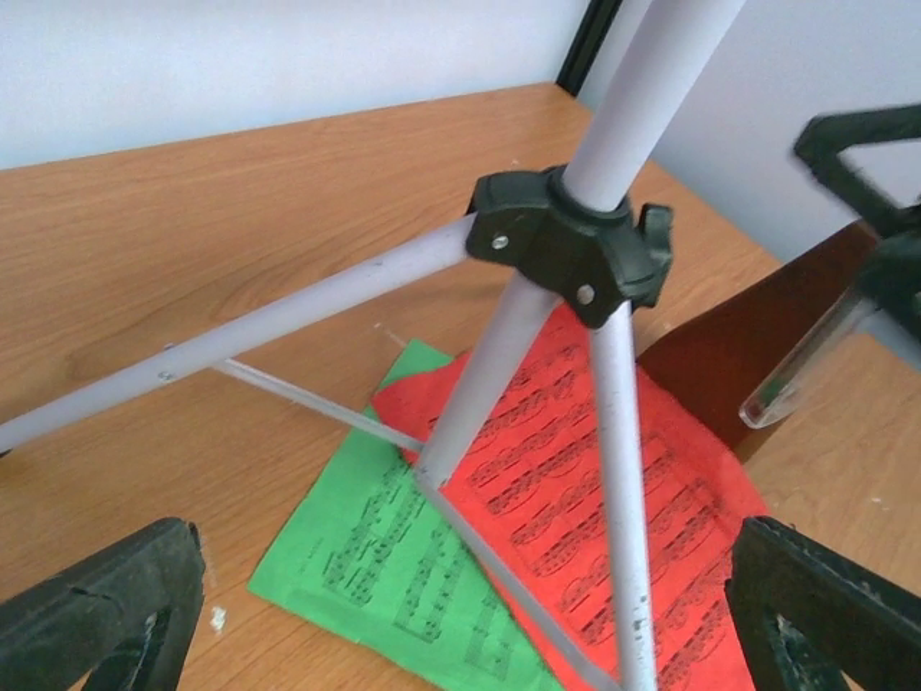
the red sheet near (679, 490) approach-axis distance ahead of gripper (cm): 25
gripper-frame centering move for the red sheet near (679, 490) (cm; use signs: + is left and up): -16, -19
